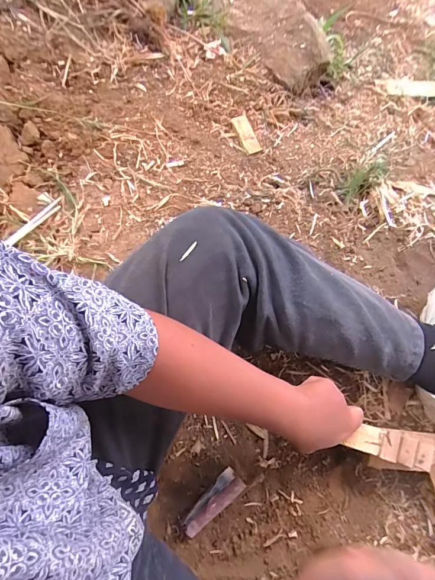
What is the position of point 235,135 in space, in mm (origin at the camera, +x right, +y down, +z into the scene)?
(41, -350, 755)

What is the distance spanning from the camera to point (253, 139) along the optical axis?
760mm

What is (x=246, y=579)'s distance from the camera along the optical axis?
1.583ft

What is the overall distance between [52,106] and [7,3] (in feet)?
0.82

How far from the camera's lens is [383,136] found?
35.78 inches

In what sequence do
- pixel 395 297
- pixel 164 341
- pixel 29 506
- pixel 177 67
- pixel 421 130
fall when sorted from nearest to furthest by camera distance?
pixel 29 506 → pixel 164 341 → pixel 395 297 → pixel 177 67 → pixel 421 130

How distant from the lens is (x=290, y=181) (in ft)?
2.41

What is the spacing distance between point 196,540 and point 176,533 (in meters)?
0.03

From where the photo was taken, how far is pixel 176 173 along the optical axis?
66.2cm

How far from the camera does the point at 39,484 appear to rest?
252 mm

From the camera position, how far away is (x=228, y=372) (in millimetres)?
338

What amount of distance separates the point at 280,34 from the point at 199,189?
0.52 metres

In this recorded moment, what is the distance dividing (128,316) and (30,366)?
9.4cm

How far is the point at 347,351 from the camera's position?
0.46 meters

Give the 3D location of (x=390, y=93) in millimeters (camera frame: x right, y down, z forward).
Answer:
(576, -657, 1114)

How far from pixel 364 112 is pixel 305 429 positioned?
95.5 centimetres

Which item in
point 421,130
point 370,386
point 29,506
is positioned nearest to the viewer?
point 29,506

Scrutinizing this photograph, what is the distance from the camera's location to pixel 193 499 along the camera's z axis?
0.51 m

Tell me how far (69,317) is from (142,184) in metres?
0.43

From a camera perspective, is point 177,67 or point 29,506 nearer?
point 29,506

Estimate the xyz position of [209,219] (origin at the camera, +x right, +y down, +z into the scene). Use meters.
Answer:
(-0.010, -0.081, 0.387)

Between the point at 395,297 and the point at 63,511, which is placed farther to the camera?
the point at 395,297

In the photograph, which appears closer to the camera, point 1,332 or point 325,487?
point 1,332
